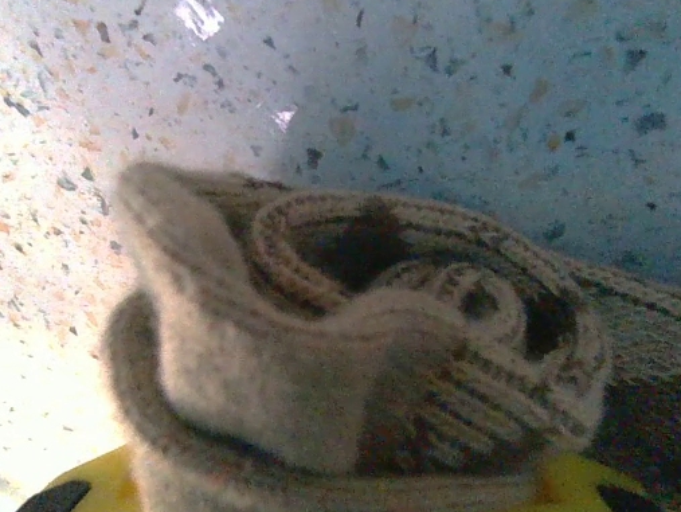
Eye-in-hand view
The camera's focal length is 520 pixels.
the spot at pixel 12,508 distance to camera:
19.9cm
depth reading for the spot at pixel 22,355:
13.5cm
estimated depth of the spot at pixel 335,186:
7.9cm
